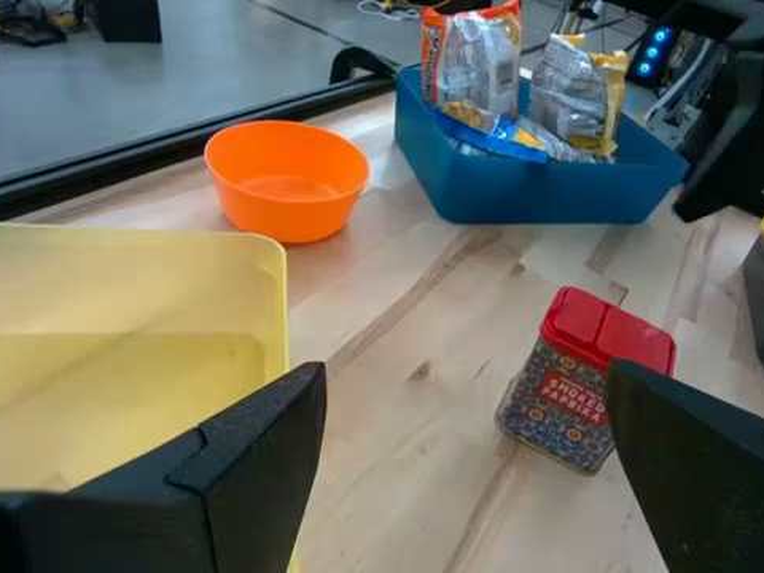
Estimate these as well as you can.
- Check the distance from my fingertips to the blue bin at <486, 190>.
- 340 mm.
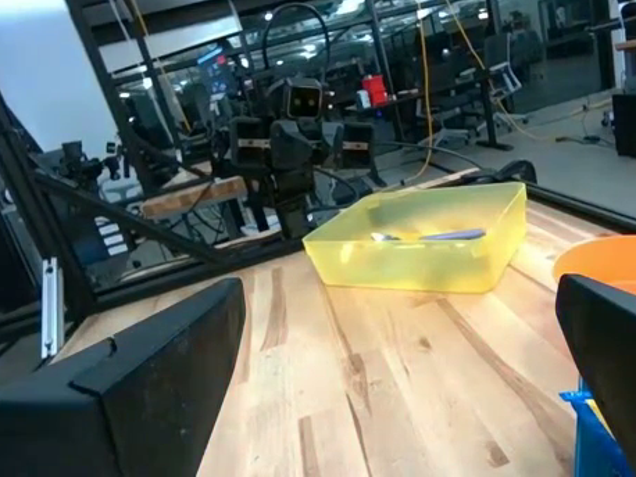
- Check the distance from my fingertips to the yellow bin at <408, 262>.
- 407 mm.
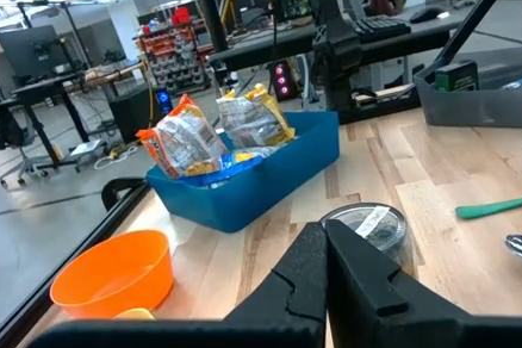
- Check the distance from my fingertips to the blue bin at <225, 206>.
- 364 mm.
